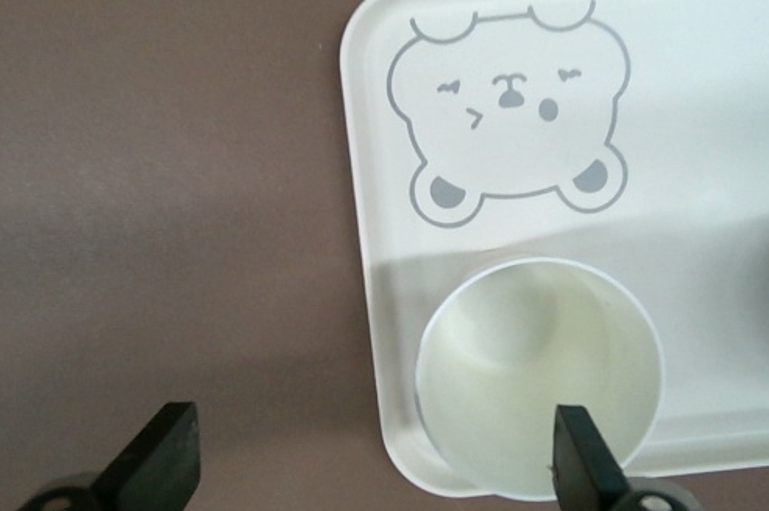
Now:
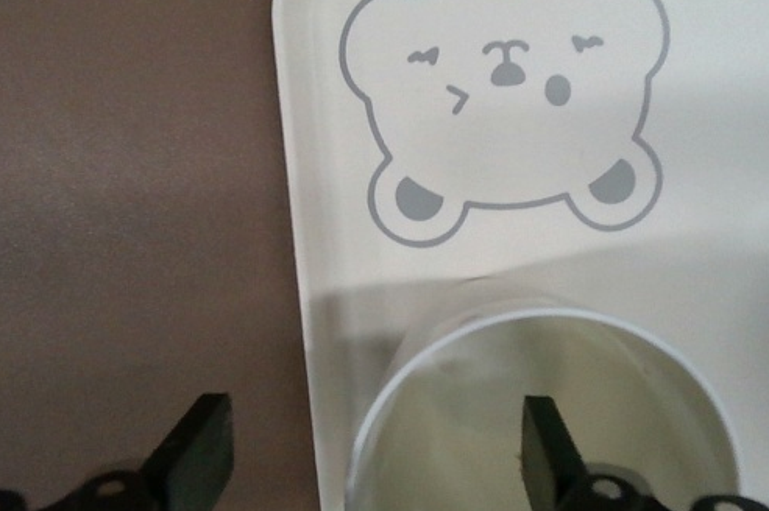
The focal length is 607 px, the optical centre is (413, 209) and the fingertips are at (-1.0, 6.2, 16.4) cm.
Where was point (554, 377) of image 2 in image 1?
[549, 321]
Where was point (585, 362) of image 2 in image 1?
[571, 312]
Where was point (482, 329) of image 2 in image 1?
[496, 289]
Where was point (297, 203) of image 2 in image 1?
[360, 196]
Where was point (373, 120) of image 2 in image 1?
[413, 135]
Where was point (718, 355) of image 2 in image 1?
[670, 306]
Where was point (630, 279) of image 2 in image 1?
[605, 248]
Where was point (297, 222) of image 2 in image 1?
[360, 210]
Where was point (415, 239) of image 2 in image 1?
[445, 221]
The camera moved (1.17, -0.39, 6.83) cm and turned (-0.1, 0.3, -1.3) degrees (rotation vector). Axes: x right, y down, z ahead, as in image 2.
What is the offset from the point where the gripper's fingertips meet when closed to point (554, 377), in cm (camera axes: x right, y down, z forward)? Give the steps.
Same point in image 1: (549, 321)
Lens distortion: small
Without the rotation = (549, 321) rotated by (0.1, -0.3, 1.3) degrees = (543, 323)
Disparity in y = 323 - 377 = -54 px
Pixels from centre = 323 - 209 = 114 px
Depth = (focal length * move down - pixels from centre * move ahead) / disparity = (607 * (-0.39) - 114 * 6.83) / (-54) = (-236.73 - 778.62) / (-54) = -1015.35 / (-54) = 18.8 cm
Right of the camera = (x - centre x) * depth / focal length = (554 - 413) * 18.8 / 607 = 4.4 cm
Down from the camera = (y - centre y) * depth / focal length = (377 - 209) * 18.8 / 607 = 5.2 cm
From the fingertips = (right, down, depth) - fingertips = (4.4, 5.2, 18.8) - (-1.0, 6.2, 16.4) = (5.4, -1.0, 2.4) cm
Would the fingertips close on that exact spot? no
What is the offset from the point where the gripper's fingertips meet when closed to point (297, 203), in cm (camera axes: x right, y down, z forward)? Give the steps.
Same point in image 1: (360, 196)
Lens distortion: small
Without the rotation = (360, 196) rotated by (0.1, -0.3, 1.3) degrees = (357, 194)
Disparity in x = 357 - 297 = 60 px
Pixels from centre = 357 - 413 = -56 px
Depth = (focal length * move right - pixels from centre * move ahead) / disparity = (607 * 1.17 - (-56) * 6.83) / 60 = (710.19 - (-382.48)) / 60 = 1092.67 / 60 = 18.2 cm
Right of the camera = (x - centre x) * depth / focal length = (297 - 413) * 18.2 / 607 = -3.5 cm
Down from the camera = (y - centre y) * depth / focal length = (203 - 209) * 18.2 / 607 = -0.2 cm
From the fingertips = (right, down, depth) - fingertips = (-3.5, -0.2, 18.2) - (-1.0, 6.2, 16.4) = (-2.5, -6.4, 1.8) cm
Would the fingertips close on that exact spot? no
